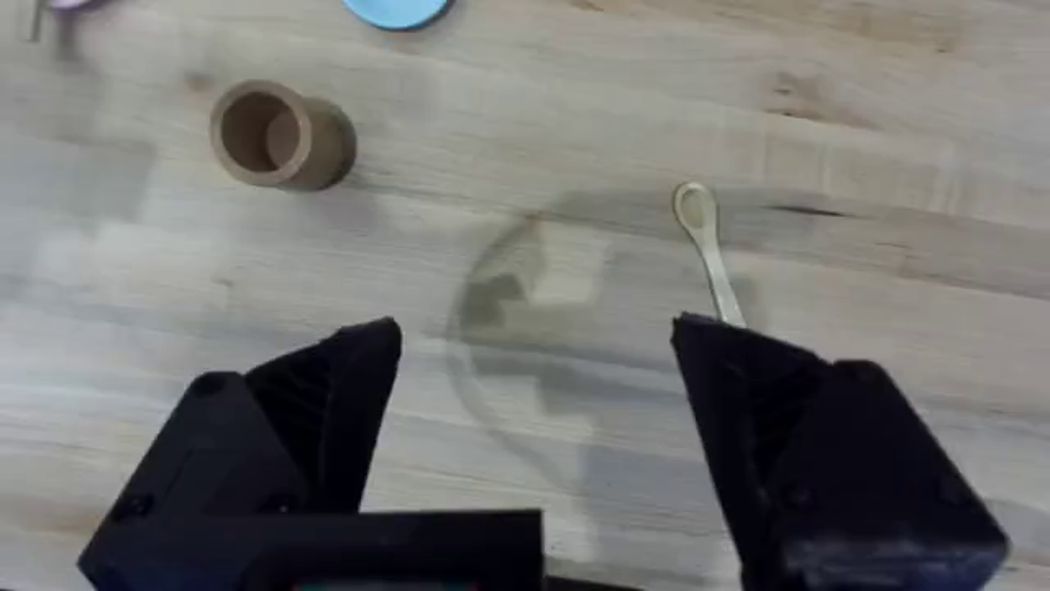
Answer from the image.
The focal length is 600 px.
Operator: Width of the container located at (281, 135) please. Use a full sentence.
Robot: The breadth of the container located at (281, 135) is about 6 centimetres.
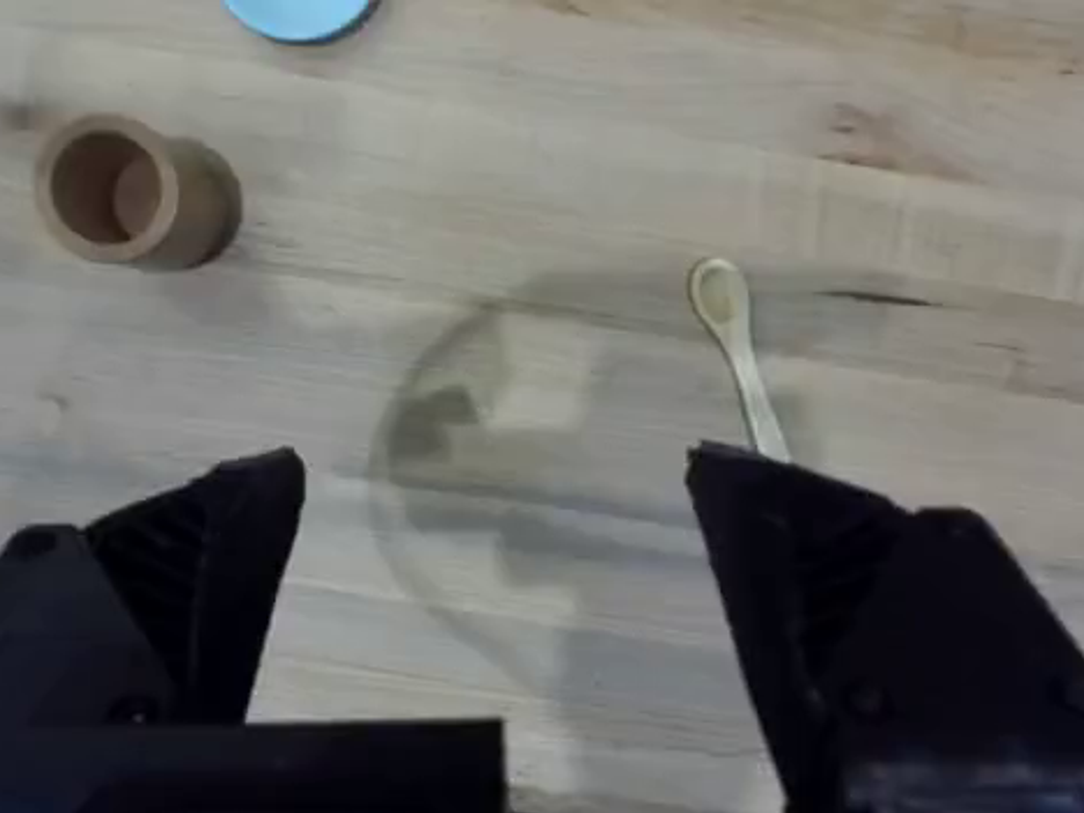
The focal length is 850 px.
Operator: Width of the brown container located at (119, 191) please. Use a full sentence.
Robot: The breadth of the brown container located at (119, 191) is about 5 centimetres.
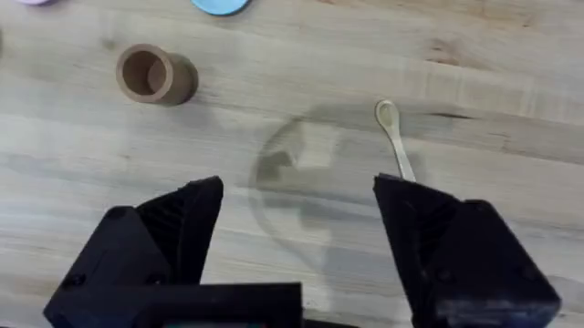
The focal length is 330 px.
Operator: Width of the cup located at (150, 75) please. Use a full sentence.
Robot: The breadth of the cup located at (150, 75) is about 5 centimetres.
